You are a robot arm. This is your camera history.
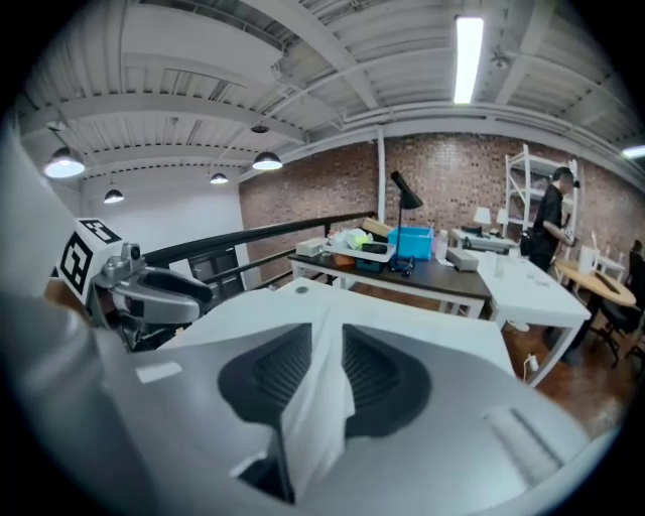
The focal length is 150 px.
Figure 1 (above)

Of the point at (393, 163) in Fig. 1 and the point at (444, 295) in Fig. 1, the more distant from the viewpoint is the point at (393, 163) in Fig. 1.
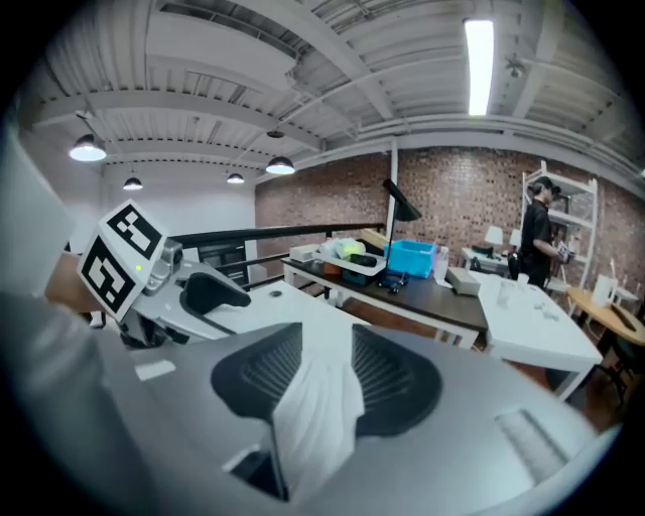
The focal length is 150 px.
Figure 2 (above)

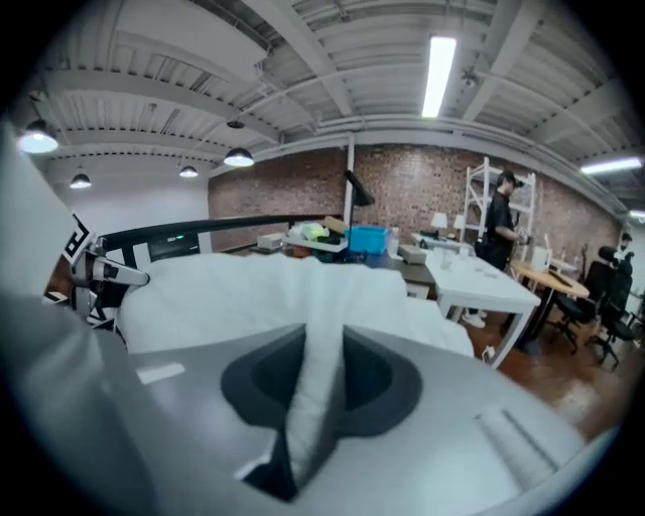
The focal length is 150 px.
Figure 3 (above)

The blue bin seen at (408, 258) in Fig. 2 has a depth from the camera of 83 cm.
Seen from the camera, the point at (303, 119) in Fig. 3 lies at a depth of 240 cm.
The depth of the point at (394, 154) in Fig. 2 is 225 cm.
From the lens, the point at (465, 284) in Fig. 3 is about 56 cm away.
